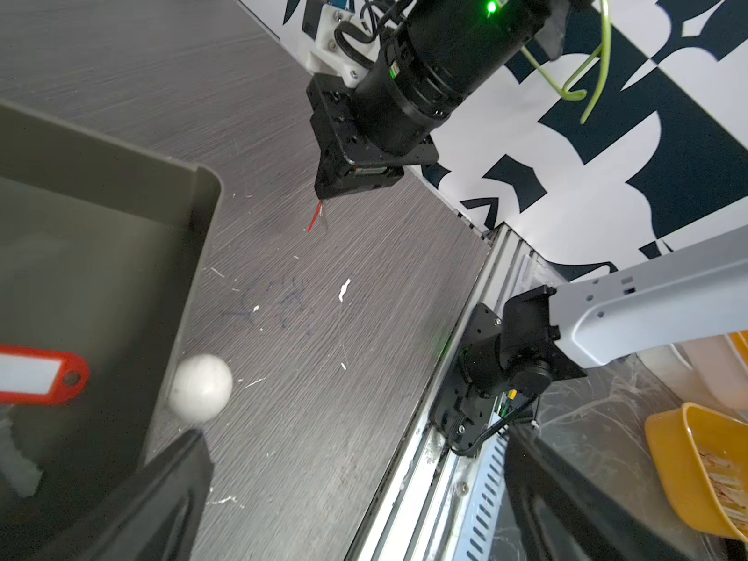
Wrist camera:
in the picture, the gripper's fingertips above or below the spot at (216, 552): Above.
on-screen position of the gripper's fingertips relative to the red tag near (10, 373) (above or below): Below.
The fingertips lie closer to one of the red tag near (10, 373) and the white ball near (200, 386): the white ball.
